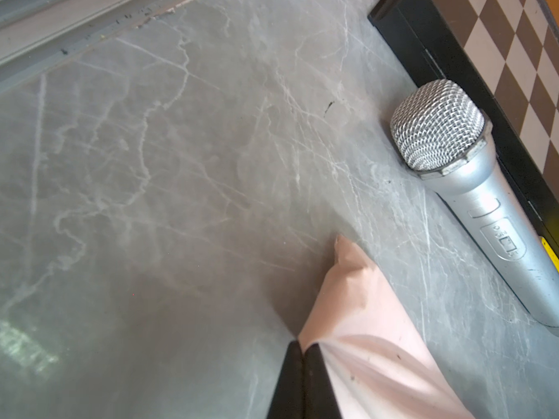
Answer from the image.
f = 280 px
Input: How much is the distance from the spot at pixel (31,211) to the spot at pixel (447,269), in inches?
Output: 8.6 in.
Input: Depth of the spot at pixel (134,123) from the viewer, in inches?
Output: 4.5 in.
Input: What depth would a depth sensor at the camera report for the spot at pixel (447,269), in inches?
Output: 7.2 in.
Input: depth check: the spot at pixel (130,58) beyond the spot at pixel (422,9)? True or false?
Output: False.
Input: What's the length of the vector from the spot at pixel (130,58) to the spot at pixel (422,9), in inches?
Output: 6.2 in.
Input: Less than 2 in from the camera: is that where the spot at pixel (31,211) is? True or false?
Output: False.
